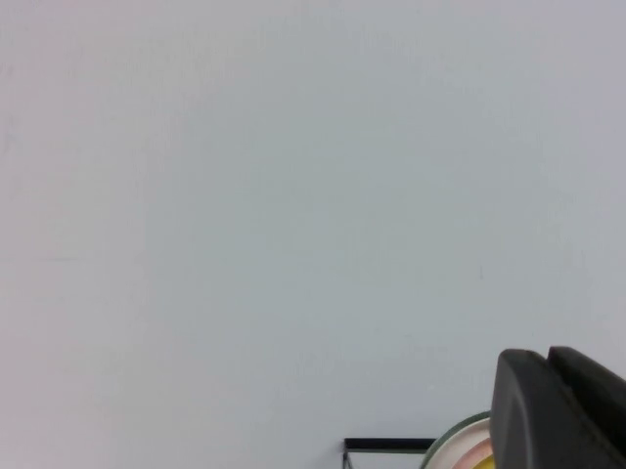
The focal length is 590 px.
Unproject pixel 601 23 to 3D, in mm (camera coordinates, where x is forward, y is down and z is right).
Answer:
(485, -179, 238)

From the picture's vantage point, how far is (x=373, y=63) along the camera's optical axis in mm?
474

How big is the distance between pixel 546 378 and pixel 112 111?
43.2 cm

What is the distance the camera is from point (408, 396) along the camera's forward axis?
51.4cm

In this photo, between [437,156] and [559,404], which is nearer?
[559,404]

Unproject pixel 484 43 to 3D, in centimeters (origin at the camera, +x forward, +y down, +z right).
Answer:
(48.0, -16.1, 14.1)

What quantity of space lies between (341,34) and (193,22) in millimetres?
116

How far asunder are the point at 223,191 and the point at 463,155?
0.20m

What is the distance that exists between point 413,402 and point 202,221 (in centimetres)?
23.8

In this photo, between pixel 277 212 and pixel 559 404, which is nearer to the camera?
pixel 559 404

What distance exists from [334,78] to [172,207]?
166mm

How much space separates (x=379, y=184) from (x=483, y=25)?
0.15 m

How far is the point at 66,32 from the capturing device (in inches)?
17.75

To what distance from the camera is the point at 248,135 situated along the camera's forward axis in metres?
0.47

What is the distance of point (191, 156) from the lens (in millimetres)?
472

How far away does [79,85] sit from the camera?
457 millimetres

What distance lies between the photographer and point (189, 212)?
478 mm

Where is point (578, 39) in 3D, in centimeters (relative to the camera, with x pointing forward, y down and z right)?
(48.6, -16.6, 21.9)

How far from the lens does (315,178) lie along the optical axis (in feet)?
1.58

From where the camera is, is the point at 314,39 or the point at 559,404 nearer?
the point at 559,404

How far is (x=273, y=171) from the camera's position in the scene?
0.48 m
